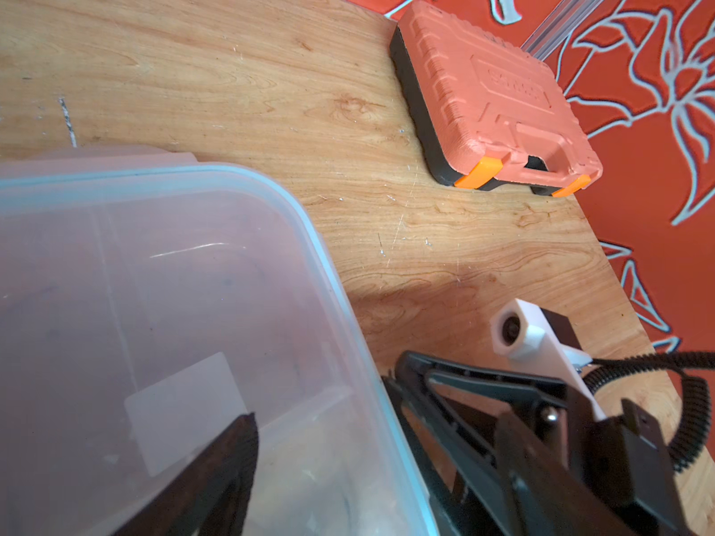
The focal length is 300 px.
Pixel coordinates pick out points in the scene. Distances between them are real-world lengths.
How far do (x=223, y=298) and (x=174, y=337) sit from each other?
30 mm

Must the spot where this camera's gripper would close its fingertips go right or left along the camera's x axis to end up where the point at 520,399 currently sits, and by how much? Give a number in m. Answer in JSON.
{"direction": "right", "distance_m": 0.088}

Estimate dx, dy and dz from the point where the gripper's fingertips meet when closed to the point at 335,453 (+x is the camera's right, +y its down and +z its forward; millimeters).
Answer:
(-16, 50, 77)

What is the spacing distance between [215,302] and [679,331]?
2.029ft

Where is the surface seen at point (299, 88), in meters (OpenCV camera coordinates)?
(-0.050, -0.148, 0.261)

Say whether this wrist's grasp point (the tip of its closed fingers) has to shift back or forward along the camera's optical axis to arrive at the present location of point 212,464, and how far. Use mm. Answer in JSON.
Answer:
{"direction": "back", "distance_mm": 21}

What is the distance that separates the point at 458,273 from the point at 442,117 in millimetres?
136

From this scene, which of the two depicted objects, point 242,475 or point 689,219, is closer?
point 242,475

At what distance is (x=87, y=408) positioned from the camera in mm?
137

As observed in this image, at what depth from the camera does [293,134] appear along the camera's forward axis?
240 mm

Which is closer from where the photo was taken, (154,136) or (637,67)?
(154,136)

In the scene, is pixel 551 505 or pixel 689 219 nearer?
pixel 551 505

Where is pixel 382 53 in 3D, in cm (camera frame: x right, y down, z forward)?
(3.0, -23.2, 33.9)

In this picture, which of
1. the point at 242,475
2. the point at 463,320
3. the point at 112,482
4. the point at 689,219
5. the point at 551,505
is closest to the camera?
the point at 551,505

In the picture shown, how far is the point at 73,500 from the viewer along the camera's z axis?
12.6 cm

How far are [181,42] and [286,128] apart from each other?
0.092 metres

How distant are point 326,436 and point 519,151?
0.946 feet

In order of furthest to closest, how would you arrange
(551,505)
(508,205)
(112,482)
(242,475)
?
(508,205)
(112,482)
(242,475)
(551,505)

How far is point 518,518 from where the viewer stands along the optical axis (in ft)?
0.261

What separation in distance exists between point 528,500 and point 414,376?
0.093 metres

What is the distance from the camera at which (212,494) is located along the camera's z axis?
0.249 ft

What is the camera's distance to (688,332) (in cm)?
42.1

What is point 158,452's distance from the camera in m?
0.142

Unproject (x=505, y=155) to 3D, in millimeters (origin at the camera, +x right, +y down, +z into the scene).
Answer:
(143, -102, 282)

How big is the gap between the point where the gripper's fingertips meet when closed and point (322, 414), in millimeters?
90

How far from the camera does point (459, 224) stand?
29.5 centimetres

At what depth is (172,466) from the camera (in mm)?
142
